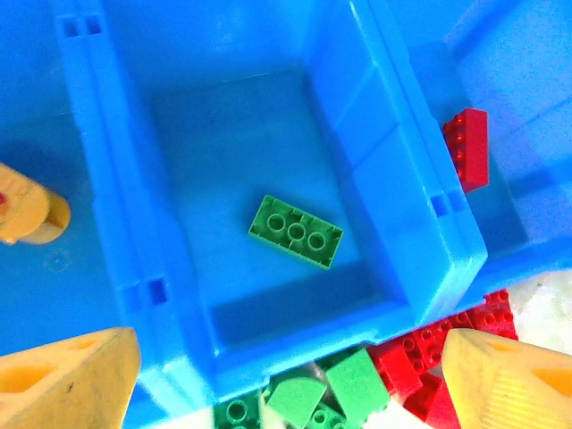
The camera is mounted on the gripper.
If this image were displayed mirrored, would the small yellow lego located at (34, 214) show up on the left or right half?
right

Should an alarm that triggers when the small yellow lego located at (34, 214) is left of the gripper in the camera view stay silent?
no

